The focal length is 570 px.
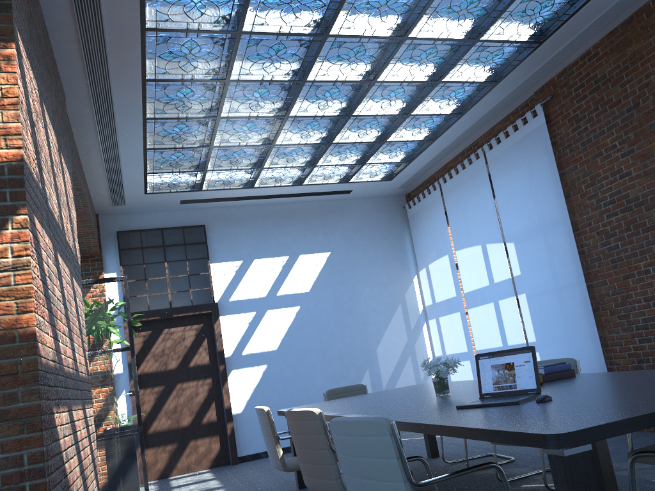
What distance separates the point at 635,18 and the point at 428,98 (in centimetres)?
216

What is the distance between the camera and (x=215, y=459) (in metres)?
8.42

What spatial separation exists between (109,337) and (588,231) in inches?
207

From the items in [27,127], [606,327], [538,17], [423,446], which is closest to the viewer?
[27,127]

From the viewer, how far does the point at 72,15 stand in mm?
4198

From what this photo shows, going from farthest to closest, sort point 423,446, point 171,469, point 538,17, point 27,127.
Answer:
1. point 171,469
2. point 423,446
3. point 538,17
4. point 27,127

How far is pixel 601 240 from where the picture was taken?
20.0ft

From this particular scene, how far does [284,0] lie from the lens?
4452 mm

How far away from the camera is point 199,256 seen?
8908 mm

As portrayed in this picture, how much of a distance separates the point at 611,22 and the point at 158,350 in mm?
7096

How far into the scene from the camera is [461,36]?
5.38 metres

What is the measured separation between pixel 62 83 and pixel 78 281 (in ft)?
6.00

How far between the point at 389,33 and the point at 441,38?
0.56m

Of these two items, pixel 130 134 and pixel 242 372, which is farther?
pixel 242 372

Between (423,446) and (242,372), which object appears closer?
(423,446)

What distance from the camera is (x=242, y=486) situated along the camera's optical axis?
6.49 m

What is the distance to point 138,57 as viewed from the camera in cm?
484

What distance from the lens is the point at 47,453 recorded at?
8.29 ft

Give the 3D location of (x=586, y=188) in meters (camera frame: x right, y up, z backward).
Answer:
(2.84, 0.87, -6.22)

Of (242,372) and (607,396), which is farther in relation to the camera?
(242,372)

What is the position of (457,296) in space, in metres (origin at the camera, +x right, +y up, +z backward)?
(2.02, -0.45, -8.82)

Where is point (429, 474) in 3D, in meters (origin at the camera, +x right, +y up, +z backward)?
(0.53, -1.07, -2.95)

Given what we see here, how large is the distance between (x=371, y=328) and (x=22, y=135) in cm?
734
